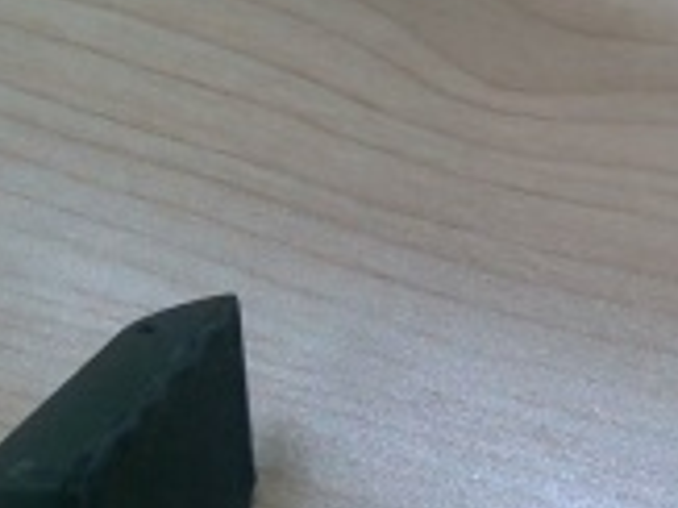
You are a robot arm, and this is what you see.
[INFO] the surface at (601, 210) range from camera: 119 millimetres
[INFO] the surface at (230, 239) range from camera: 126 millimetres
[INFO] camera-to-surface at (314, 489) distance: 105 millimetres
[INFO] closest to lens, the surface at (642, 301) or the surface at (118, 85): The surface at (642, 301)
